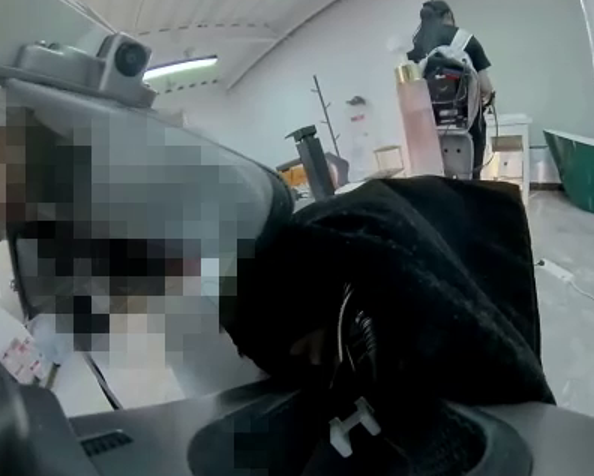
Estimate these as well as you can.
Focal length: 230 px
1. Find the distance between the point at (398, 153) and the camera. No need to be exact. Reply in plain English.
The point at (398, 153) is at a depth of 2.48 metres.
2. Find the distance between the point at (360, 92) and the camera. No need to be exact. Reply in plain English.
The point at (360, 92) is at a depth of 2.72 metres.
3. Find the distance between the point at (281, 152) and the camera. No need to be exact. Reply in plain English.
The point at (281, 152) is at a depth of 4.37 metres.
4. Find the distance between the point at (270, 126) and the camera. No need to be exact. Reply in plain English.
The point at (270, 126) is at a depth of 4.25 metres.
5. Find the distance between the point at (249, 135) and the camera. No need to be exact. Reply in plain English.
The point at (249, 135) is at a depth of 4.88 metres.
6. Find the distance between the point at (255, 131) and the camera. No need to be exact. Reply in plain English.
The point at (255, 131) is at a depth of 4.64 metres.
